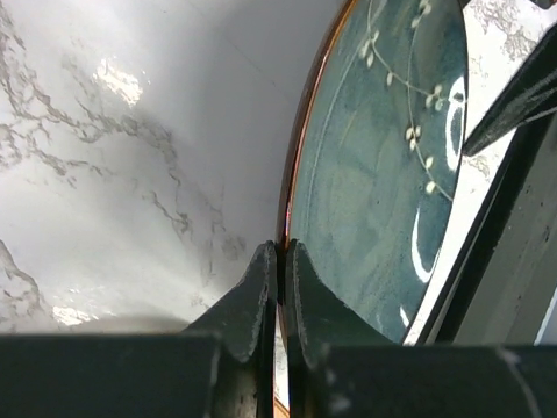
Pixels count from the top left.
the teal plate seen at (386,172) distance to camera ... 22.8 centimeters
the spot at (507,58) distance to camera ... 33.6 centimeters
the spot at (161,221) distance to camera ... 20.4 centimeters
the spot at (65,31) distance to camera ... 17.2 centimeters
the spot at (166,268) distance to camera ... 20.9 centimeters
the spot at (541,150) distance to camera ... 37.9 centimeters
